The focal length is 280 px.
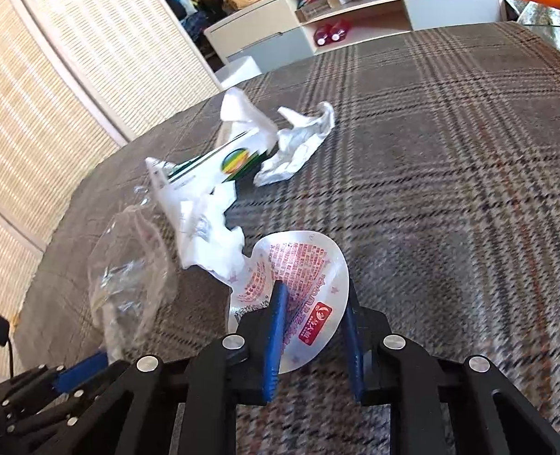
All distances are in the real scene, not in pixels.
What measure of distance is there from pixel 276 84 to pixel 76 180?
28.66 inches

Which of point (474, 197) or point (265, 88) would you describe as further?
point (265, 88)

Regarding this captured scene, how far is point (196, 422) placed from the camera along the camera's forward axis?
5.1 centimetres

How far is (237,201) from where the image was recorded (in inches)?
8.34

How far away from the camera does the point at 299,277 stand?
0.12 metres

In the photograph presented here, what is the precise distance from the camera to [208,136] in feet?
1.06

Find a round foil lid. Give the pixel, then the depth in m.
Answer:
[297,272], 0.123 m

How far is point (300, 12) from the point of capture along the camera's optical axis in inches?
42.01

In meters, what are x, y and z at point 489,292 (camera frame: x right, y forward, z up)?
(0.085, 0.091, -0.028)

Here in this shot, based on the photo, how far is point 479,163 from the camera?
127 mm

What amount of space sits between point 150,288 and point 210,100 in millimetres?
343

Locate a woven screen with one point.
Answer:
(57, 79)

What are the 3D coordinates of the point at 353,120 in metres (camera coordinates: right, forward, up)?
(0.056, 0.205, 0.084)

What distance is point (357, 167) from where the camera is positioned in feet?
0.56

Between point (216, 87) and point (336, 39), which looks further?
point (336, 39)

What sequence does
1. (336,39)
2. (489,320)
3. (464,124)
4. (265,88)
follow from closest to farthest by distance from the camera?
(489,320), (464,124), (265,88), (336,39)

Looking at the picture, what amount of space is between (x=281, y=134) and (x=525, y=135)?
0.17 meters

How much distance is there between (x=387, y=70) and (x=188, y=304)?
0.874ft

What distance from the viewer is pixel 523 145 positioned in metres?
0.12
